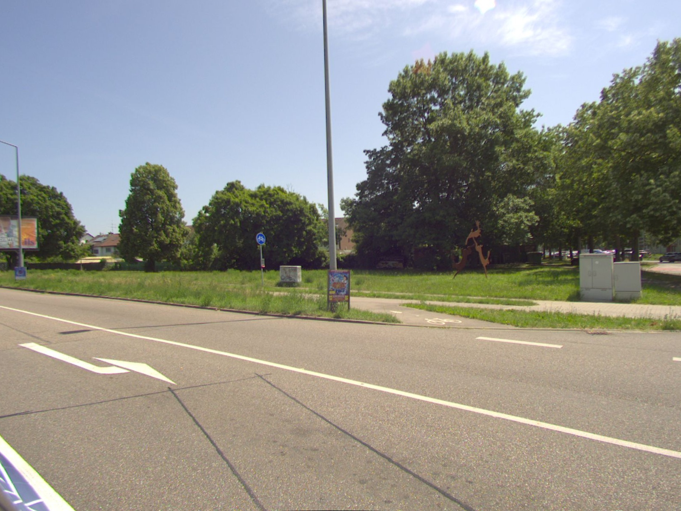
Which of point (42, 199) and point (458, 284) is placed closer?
point (458, 284)

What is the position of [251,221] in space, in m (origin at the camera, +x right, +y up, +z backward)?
(-9.66, 3.59, -45.90)

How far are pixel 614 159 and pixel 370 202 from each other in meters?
23.2

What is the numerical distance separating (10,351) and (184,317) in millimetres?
4890

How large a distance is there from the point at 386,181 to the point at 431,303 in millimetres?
29612

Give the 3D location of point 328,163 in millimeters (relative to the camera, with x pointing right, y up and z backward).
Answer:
(-323, 2534, -11977)

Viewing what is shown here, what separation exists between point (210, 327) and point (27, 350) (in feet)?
11.7

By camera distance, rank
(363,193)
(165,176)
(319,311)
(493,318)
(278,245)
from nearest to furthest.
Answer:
(493,318) → (319,311) → (363,193) → (278,245) → (165,176)

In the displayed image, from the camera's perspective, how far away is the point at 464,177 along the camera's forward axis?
39.4m

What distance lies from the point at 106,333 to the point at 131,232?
53.6m

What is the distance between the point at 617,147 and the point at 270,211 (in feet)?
111

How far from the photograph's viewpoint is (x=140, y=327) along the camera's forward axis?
10.1m

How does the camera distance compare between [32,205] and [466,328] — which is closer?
[466,328]

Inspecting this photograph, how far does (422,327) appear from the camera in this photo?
9.71 m

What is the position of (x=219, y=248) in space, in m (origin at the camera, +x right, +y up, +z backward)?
(-16.24, 0.88, -57.06)

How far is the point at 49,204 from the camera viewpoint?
6664 cm

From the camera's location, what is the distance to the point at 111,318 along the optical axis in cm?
1207

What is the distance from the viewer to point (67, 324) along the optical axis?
1078 centimetres

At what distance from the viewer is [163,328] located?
1001 centimetres

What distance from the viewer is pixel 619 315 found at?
11.2m

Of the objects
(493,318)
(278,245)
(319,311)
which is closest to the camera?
(493,318)

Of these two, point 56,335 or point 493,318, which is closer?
point 56,335

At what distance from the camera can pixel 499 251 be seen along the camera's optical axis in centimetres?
4625
